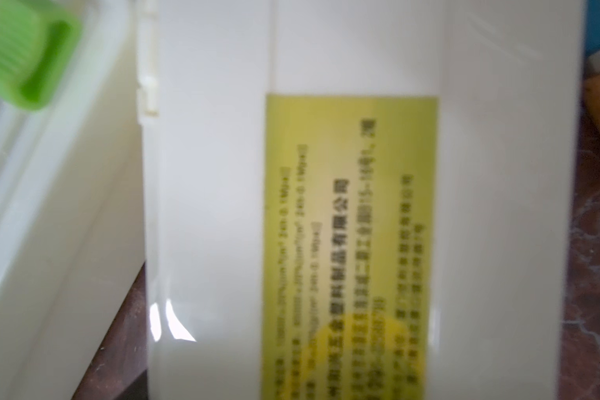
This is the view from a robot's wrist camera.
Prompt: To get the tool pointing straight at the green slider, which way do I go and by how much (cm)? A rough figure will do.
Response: 6 cm to the left, 9 cm up

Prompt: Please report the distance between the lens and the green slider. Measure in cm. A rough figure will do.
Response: About 5 cm

